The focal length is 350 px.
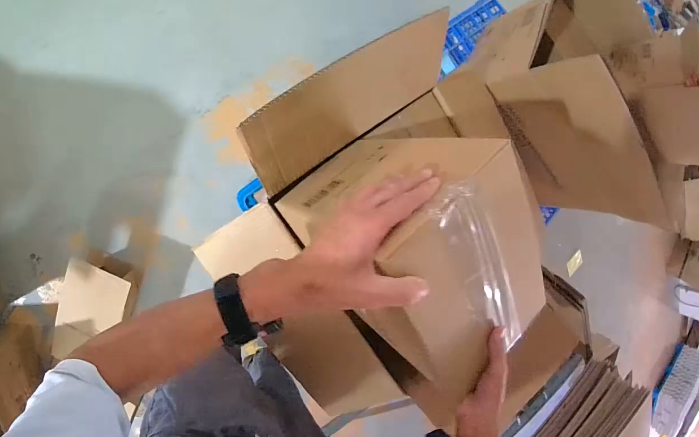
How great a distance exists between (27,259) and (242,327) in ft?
4.173

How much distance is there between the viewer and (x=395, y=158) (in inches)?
17.57

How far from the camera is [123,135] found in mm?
966

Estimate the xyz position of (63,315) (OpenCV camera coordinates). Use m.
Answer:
(-0.954, 0.324, 0.848)

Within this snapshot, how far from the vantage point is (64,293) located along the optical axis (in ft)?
2.765

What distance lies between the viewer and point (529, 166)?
35.36 inches

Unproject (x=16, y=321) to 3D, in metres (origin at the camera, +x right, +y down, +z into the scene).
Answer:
(-1.295, 0.400, 0.850)

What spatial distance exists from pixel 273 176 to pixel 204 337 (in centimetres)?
30.1

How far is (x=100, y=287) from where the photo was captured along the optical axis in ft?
2.908

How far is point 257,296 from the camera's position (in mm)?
279

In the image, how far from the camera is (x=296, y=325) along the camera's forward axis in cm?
64.3

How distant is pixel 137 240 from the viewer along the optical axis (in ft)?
3.722

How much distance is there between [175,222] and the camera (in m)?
1.179

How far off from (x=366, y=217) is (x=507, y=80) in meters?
0.665

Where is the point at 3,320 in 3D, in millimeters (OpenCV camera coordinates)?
(-1352, 393, 815)

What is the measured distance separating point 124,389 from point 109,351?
0.038m
